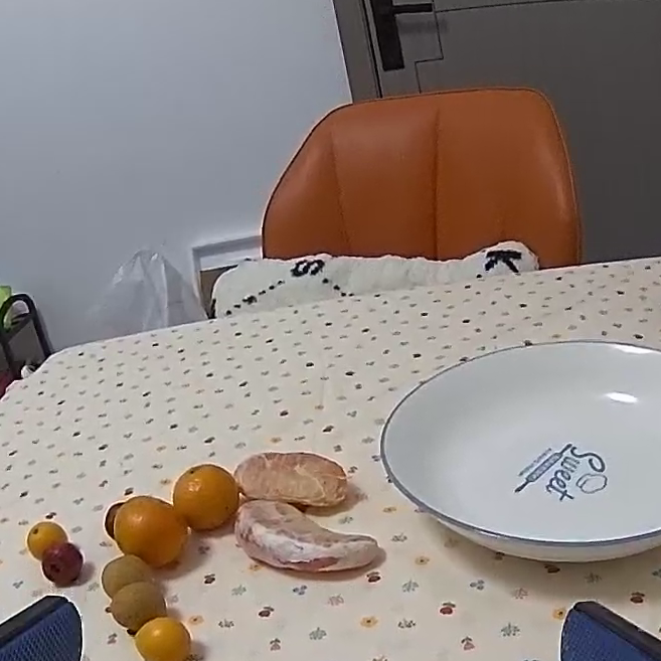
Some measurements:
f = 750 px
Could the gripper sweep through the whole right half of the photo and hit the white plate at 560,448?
yes
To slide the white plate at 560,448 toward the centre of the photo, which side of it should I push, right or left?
right
